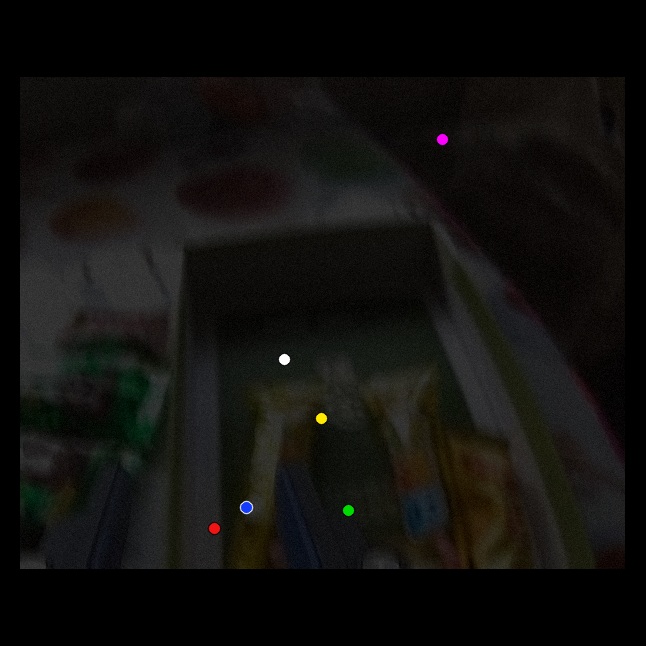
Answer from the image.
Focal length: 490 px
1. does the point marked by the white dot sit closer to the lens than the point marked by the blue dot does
no
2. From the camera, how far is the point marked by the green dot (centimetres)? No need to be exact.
approx. 19 cm
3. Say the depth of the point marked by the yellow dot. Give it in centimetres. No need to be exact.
approx. 22 cm
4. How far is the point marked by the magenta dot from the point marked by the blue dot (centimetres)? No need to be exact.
approx. 57 cm
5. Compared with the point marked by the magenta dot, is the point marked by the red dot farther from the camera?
no
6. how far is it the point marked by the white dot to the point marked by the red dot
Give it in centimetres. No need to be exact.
approx. 9 cm
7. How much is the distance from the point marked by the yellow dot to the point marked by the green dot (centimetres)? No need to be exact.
approx. 5 cm
